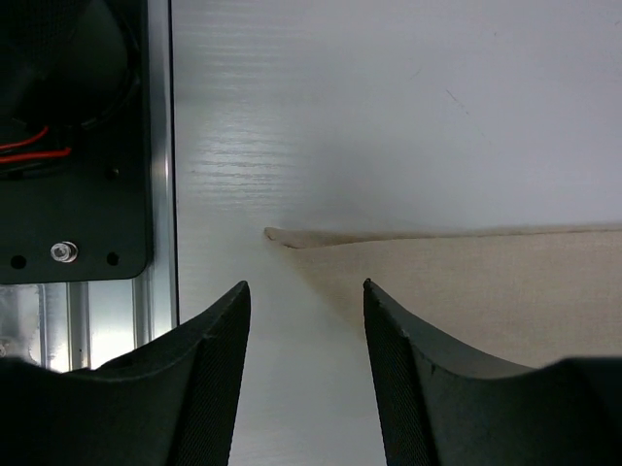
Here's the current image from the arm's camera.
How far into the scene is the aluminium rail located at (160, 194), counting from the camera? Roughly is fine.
about 19 cm
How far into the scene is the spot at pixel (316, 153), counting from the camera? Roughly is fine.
about 20 cm
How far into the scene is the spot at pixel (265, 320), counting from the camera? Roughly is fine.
about 20 cm
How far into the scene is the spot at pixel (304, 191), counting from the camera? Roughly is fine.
about 20 cm
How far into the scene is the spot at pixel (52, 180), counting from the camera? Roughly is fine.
about 17 cm
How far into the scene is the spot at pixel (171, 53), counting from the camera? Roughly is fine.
about 19 cm
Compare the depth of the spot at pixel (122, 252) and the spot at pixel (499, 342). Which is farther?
the spot at pixel (499, 342)
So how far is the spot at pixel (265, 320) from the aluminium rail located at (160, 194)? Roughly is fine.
about 8 cm
